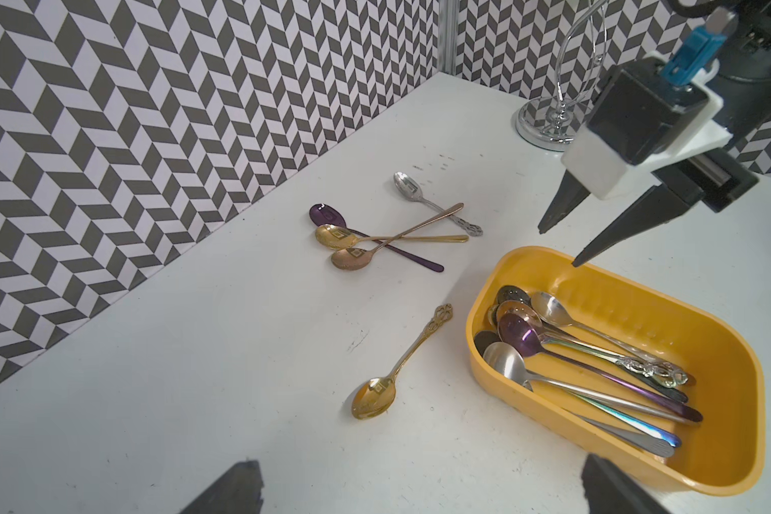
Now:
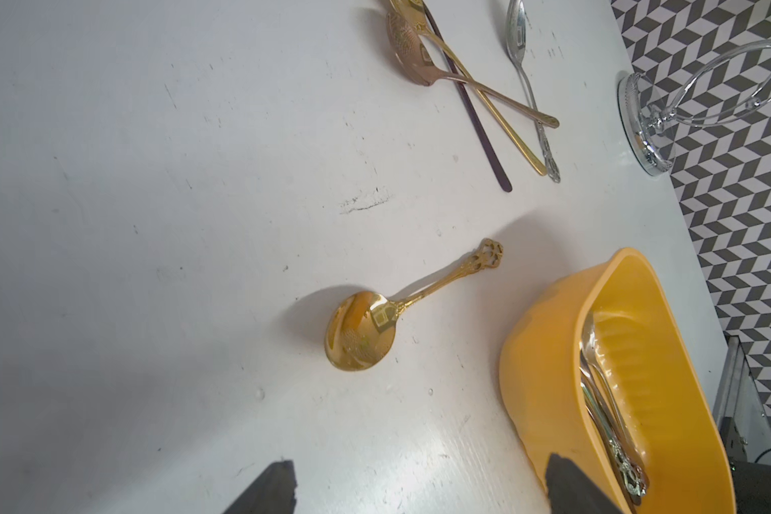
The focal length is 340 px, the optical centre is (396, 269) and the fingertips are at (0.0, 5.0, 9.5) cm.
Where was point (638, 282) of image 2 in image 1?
[544, 258]
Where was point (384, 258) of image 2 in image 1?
[378, 358]
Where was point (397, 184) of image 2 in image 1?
[371, 320]
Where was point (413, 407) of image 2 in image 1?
[423, 421]
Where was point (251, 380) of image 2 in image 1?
[336, 445]
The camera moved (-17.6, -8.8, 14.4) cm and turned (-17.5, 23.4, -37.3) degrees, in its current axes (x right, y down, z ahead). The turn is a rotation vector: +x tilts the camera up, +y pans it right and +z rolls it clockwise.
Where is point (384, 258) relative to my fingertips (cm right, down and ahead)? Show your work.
In image 1: (378, 358)
Lens distortion: small
Corrected for the turn = (378, 358) rotated by (17.5, -23.4, 37.3) degrees = (215, 182)
Disparity in x = 215 − 384 = -169 px
Pixels from centre = 215 − 396 = -181 px
Depth = (focal length × move right − pixels from centre × move ahead) / disparity = (340 × (-17.6) − (-181) × 14.4) / (-169) = (-5984 − (-2606.4)) / (-169) = -3377.6 / (-169) = 20.0 cm
Right of the camera = (x − centre x) × depth / focal length = (384 − 396) × 20.0 / 340 = -0.7 cm
Down from the camera = (y − centre y) × depth / focal length = (258 − 269) × 20.0 / 340 = -0.6 cm
From the fingertips = (right, down, depth) − fingertips = (-0.7, -0.6, 20.0) − (0.0, 5.0, 9.5) = (-0.7, -5.6, 10.5) cm
Would closing now pinch that exact spot? no
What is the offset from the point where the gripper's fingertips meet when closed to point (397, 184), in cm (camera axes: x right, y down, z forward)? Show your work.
In image 1: (371, 320)
Lens distortion: small
Corrected for the turn = (371, 320) rotated by (17.5, -23.4, 37.3) degrees = (232, 142)
Disparity in x = 232 − 397 = -165 px
Pixels from centre = 232 − 396 = -164 px
Depth = (focal length × move right − pixels from centre × move ahead) / disparity = (340 × (-17.6) − (-164) × 14.4) / (-165) = (-5984 − (-2361.6)) / (-165) = -3622.4 / (-165) = 22.0 cm
Right of the camera ≈ 0.1 cm
Down from the camera ≈ -5.2 cm
From the fingertips = (right, down, depth) − fingertips = (0.1, -5.2, 22.0) − (0.0, 5.0, 9.5) = (0.1, -10.2, 12.5) cm
Would closing now pinch that exact spot? no
